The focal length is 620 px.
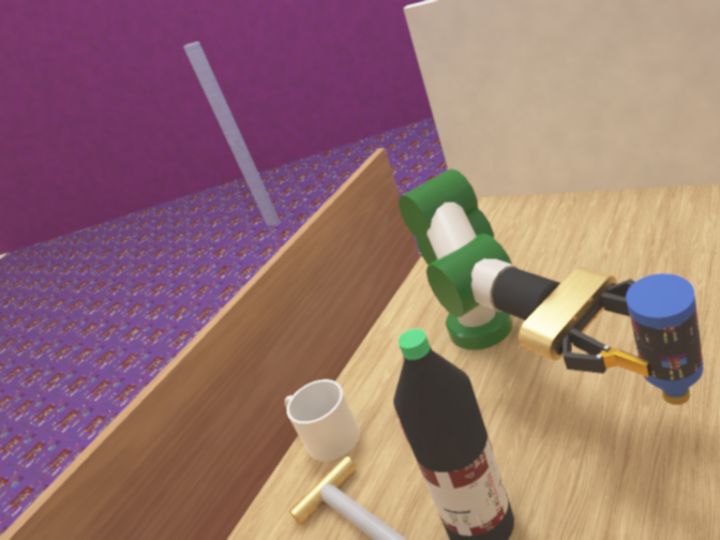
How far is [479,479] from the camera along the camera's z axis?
68.5 centimetres

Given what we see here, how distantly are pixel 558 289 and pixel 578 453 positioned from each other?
228mm

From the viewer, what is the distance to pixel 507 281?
812 millimetres

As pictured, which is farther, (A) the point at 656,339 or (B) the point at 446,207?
(B) the point at 446,207

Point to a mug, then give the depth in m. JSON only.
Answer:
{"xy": [327, 430], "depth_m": 0.927}

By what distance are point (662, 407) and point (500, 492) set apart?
281 millimetres

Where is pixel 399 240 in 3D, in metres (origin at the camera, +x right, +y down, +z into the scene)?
(0.106, -0.079, 1.659)

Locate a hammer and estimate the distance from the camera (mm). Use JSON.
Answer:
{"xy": [342, 504], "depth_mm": 849}

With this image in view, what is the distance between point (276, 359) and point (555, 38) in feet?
2.788

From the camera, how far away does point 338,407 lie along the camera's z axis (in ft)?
3.045

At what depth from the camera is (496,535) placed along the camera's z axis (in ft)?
2.406

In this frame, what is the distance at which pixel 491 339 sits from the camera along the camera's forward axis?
1.038m

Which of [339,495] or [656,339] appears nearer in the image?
[656,339]

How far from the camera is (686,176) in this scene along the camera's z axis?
49.26 inches

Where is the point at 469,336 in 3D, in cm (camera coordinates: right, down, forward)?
(18.6, 11.4, 104.1)

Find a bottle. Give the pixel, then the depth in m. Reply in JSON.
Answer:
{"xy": [666, 333], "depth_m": 0.612}

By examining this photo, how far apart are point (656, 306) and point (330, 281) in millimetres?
873

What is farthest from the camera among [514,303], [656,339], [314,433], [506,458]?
[314,433]

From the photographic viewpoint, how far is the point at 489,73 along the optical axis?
1321mm

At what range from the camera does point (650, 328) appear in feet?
2.023
